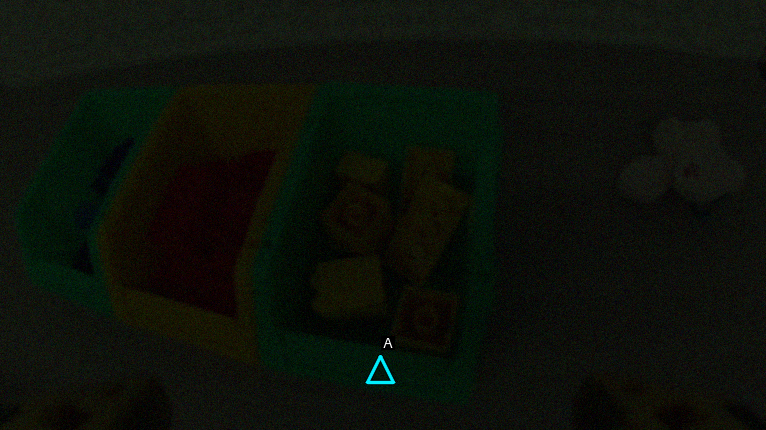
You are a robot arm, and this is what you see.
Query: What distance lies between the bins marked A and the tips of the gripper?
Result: 15.2 centimeters
